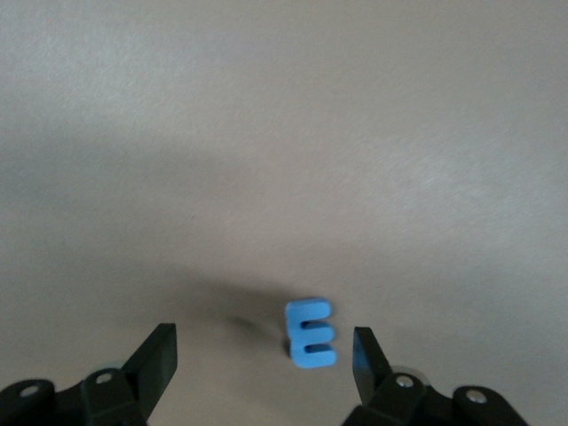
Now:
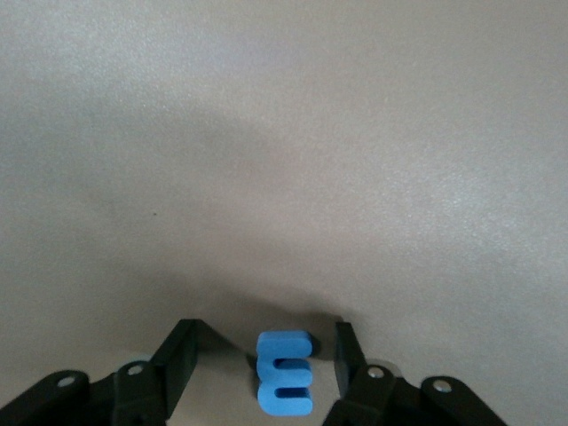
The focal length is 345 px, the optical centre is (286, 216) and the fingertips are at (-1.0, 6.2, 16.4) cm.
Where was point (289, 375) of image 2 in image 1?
[314, 333]
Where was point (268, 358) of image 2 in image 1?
[295, 322]
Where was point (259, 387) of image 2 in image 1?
[290, 345]
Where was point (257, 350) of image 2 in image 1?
[286, 316]
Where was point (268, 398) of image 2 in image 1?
[298, 353]
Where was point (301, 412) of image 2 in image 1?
[326, 363]
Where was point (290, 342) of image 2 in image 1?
[312, 307]
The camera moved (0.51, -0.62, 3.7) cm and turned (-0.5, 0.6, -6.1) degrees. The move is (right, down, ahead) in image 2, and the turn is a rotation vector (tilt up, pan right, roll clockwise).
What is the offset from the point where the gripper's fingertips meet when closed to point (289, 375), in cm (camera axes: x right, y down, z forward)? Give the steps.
In image 1: (314, 333)
Lens distortion: small
Corrected for the turn = (314, 333) rotated by (0.5, -0.6, 6.1) degrees = (298, 332)
Disparity in y = 332 - 375 = -43 px
Pixels from centre = 332 - 216 = 116 px
Depth = (focal length * move down - pixels from centre * move ahead) / disparity = (345 * (-0.62) - 116 * 3.7) / (-43) = (-213.9 - 429.2) / (-43) = -643.1 / (-43) = 15.0 cm
Right of the camera = (x - centre x) * depth / focal length = (289 - 286) * 15.0 / 345 = 0.1 cm
Down from the camera = (y - centre y) * depth / focal length = (375 - 216) * 15.0 / 345 = 6.9 cm
From the fingertips = (right, down, depth) - fingertips = (0.1, 6.9, 15.0) - (-1.0, 6.2, 16.4) = (1.1, 0.7, -1.4) cm
Would closing now pinch that exact spot? yes
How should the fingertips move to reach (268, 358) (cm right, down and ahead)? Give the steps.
In image 1: (295, 322)
Lens distortion: small
Corrected for the turn = (295, 322) rotated by (0.5, -0.6, 6.1) degrees = (280, 319)
Disparity in y = 319 - 358 = -39 px
Pixels from centre = 319 - 216 = 103 px
Depth = (focal length * move down - pixels from centre * move ahead) / disparity = (345 * (-0.62) - 103 * 3.7) / (-39) = (-213.9 - 381.1) / (-39) = -595 / (-39) = 15.3 cm
Right of the camera = (x - centre x) * depth / focal length = (268 - 286) * 15.3 / 345 = -0.8 cm
Down from the camera = (y - centre y) * depth / focal length = (358 - 216) * 15.3 / 345 = 6.3 cm
From the fingertips = (right, down, depth) - fingertips = (-0.8, 6.3, 15.3) - (-1.0, 6.2, 16.4) = (0.2, 0.1, -1.1) cm
Would closing now pinch that exact spot? yes
